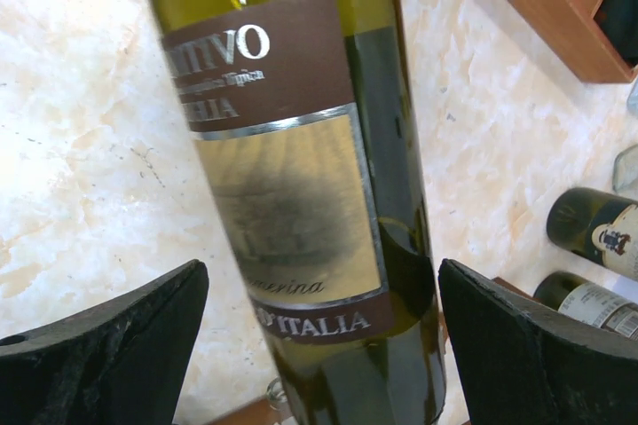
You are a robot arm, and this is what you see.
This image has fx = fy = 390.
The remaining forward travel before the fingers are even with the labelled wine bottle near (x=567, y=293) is 13.1cm.
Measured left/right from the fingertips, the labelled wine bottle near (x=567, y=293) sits 27.0cm right.
